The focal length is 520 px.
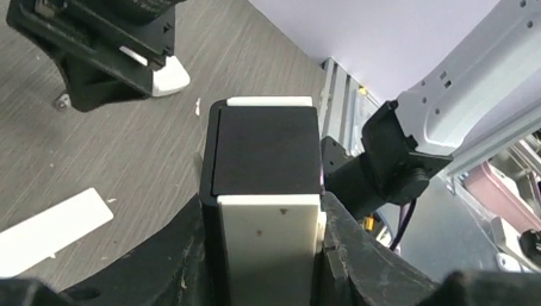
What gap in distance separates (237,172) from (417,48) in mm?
760

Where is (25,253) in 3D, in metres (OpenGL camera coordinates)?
(-0.157, -0.064, -0.331)

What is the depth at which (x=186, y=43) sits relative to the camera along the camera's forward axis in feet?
1.920

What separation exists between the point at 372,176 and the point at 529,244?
1.631 feet

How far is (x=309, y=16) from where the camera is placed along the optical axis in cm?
78.2

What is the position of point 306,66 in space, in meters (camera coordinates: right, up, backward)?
(0.054, 0.131, -0.767)

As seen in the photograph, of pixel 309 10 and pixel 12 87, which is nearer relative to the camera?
pixel 12 87

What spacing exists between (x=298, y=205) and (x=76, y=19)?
0.841ft

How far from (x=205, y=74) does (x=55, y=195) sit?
25.4 centimetres

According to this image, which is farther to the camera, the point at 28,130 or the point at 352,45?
the point at 352,45

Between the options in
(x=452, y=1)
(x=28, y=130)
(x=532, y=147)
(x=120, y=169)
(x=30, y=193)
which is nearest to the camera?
(x=30, y=193)

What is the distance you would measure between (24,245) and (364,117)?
0.569 metres

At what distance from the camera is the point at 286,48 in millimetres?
755

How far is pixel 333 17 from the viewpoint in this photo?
0.781 metres

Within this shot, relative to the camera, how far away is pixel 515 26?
40.5 cm

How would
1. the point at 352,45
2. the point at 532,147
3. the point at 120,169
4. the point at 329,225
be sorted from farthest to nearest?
the point at 532,147
the point at 352,45
the point at 120,169
the point at 329,225

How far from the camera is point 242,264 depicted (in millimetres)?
108

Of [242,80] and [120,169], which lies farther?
[242,80]

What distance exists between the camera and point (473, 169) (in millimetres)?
919

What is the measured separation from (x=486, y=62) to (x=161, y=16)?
0.885ft

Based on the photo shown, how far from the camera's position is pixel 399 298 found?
2.84 inches

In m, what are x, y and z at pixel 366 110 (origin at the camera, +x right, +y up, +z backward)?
(0.153, 0.069, -0.820)

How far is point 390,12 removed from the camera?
30.19 inches
